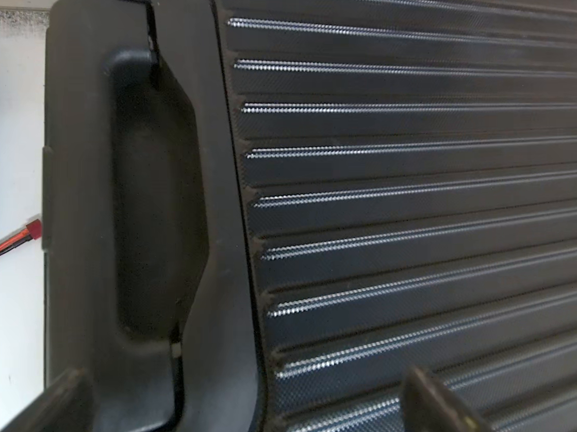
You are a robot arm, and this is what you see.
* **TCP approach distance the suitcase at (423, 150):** 0.103 meters
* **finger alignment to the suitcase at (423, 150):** Right by 0.089 meters, up by 0.025 meters
